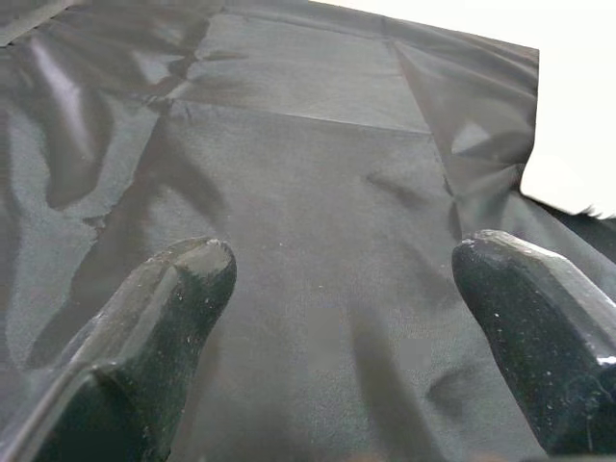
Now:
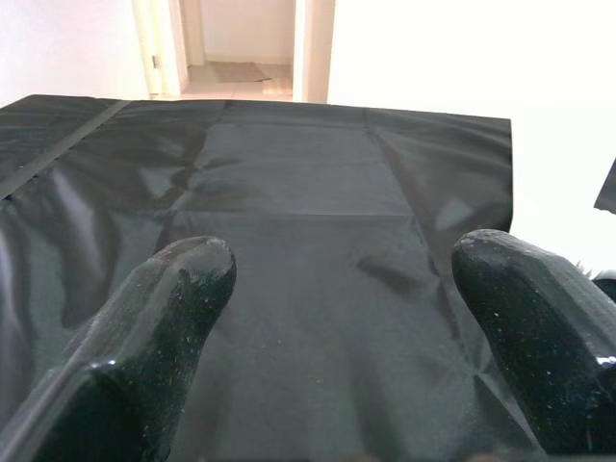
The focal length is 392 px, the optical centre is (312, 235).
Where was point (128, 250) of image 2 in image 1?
[120, 136]
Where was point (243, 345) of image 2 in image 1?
[245, 243]
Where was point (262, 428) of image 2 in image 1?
[262, 324]
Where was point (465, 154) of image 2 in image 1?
[488, 79]
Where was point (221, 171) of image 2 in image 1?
[225, 65]
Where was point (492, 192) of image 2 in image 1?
[513, 120]
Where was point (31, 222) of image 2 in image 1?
[8, 94]
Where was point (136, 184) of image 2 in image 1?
[129, 67]
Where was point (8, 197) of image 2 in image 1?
out of view
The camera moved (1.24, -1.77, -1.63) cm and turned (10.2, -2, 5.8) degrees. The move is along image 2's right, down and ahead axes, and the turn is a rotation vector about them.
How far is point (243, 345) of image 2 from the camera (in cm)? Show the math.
In image 1: (245, 243)
Lens distortion: small
Without the rotation = (245, 243) rotated by (-10.2, 2, -5.8) degrees = (262, 320)
Shift in y = 320 − 345 = -25 px
Pixels from centre = 320 − 235 = 85 px
Depth = (focal length × move down − pixels from centre × move ahead) ÷ shift = (392 × (-1.77) − 85 × (-1.63)) ÷ (-25) = (-693.84 − (-138.55)) ÷ (-25) = -555.29 ÷ (-25) = 22.2 cm
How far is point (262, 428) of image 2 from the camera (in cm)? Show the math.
In image 1: (262, 324)
Lens distortion: small
Without the rotation = (262, 324) rotated by (-10.2, 2, -5.8) degrees = (287, 405)
Shift in x = 287 − 262 = 25 px
Pixels from centre = 287 − 312 = -25 px
Depth = (focal length × move right − pixels from centre × move ahead) ÷ shift = (392 × 1.24 − (-25) × (-1.63)) ÷ 25 = (486.08 − 40.75) ÷ 25 = 445.33 ÷ 25 = 17.8 cm
